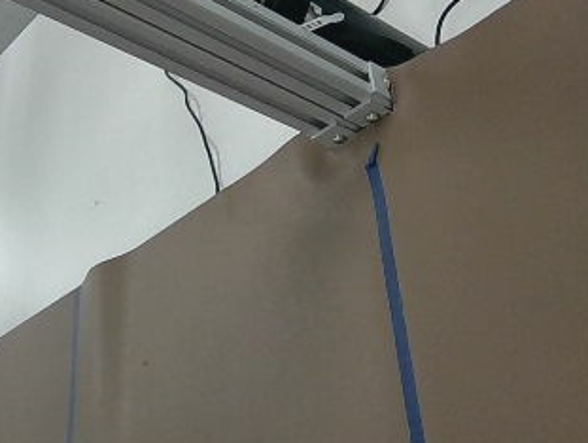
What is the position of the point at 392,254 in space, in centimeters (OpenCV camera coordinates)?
(6.3, 2.1, 57.4)

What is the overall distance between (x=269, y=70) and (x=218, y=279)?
0.217 m

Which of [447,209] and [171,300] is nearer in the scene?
[447,209]

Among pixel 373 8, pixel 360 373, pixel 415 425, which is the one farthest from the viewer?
pixel 373 8

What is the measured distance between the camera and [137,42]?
1.683ft

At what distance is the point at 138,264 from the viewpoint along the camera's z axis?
0.806 meters

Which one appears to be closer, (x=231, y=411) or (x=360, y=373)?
(x=360, y=373)

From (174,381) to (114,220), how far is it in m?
0.414

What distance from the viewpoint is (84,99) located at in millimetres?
1260

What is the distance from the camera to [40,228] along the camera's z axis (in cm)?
124.5

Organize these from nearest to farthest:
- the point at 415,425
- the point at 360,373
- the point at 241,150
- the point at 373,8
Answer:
1. the point at 415,425
2. the point at 360,373
3. the point at 373,8
4. the point at 241,150

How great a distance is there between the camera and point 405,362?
0.544 m

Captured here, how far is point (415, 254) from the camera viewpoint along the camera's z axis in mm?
560

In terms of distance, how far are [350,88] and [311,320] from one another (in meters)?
0.163

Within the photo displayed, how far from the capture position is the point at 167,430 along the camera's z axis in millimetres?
707

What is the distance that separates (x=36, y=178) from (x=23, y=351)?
1.415 feet

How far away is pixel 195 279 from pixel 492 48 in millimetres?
317

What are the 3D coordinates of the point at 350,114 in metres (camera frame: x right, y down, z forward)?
(0.039, -0.073, 0.597)

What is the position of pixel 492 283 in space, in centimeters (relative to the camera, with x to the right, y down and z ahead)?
(11.3, 3.4, 51.1)

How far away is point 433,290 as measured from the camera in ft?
1.777

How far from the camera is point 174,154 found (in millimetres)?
1020

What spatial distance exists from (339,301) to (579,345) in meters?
0.179

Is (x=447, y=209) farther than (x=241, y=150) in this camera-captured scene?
No
